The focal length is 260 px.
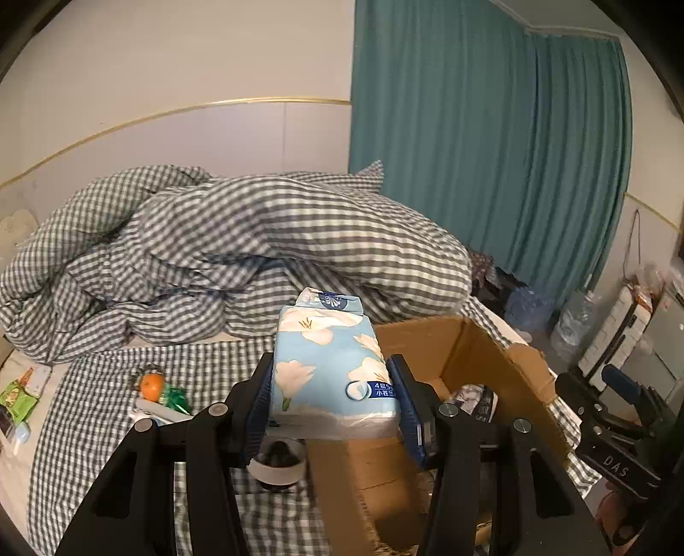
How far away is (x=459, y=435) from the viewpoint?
6.4 centimetres

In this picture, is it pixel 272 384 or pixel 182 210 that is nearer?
pixel 272 384

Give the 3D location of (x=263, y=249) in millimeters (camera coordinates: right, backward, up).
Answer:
(-121, -453, 76)

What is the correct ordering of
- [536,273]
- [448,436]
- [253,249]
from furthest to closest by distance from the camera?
[536,273], [253,249], [448,436]

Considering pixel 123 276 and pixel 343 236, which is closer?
pixel 343 236

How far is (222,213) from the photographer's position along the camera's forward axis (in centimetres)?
40.3

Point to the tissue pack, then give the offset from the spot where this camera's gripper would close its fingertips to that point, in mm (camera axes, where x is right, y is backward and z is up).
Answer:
[333,368], offset (1, 27, 4)

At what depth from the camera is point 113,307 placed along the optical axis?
0.46m

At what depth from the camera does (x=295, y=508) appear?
10.38 inches

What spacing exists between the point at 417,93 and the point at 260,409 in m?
1.69

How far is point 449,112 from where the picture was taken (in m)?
1.26

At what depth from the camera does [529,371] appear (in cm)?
26.4

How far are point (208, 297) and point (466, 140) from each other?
5.927 feet

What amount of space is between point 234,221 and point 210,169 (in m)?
0.94

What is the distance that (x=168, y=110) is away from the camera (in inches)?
33.62

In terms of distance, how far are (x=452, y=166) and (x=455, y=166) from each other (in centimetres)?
2.8

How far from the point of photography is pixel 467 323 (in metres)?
0.37

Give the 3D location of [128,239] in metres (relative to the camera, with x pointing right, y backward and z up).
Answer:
(-0.428, -0.426, 0.114)
